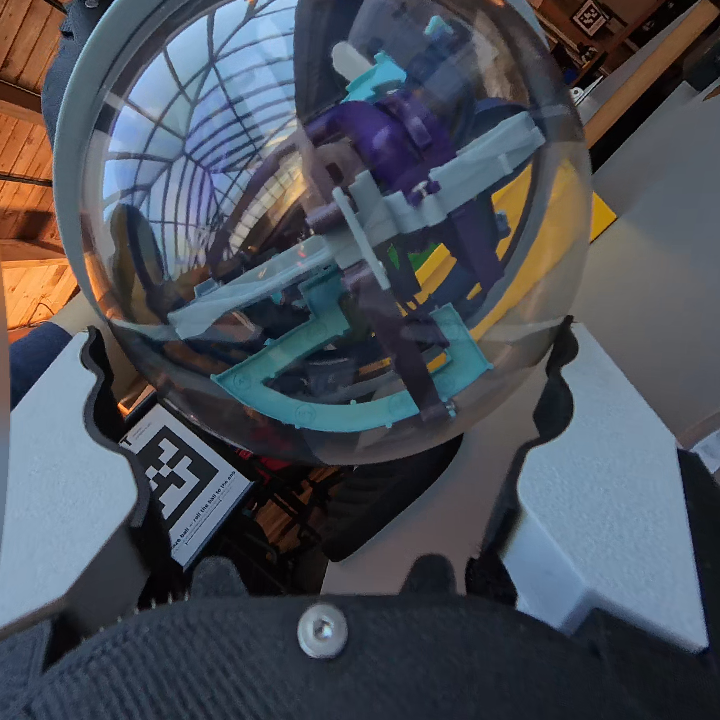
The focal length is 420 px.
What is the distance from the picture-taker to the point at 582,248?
0.112 m

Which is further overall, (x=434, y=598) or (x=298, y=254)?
(x=298, y=254)

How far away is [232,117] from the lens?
9.1cm

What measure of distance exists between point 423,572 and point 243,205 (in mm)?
82

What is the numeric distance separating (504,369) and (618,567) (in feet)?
0.184

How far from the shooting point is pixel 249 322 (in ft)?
0.331

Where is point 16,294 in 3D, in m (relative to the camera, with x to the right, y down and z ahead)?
(-3.397, -0.662, 3.889)

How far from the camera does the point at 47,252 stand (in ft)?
11.701

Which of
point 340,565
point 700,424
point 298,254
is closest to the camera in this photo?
point 298,254

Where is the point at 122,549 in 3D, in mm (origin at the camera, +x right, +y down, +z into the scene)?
(-37, 29, 65)

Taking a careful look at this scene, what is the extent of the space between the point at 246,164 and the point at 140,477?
0.228 feet

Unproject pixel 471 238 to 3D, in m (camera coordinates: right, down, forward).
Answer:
(0.025, -0.029, 0.099)

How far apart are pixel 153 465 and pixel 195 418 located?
0.853 metres

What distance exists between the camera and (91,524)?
0.213 feet

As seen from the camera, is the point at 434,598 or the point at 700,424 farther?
the point at 700,424

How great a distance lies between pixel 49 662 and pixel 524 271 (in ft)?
0.366

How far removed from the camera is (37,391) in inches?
3.48

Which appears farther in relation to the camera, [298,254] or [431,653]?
[298,254]

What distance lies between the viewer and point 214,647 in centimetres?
5.0

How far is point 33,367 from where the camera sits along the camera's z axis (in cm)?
34.9

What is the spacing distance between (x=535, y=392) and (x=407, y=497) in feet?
0.439

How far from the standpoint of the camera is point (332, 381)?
107 mm

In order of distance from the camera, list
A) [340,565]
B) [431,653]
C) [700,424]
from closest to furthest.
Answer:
[431,653] < [700,424] < [340,565]
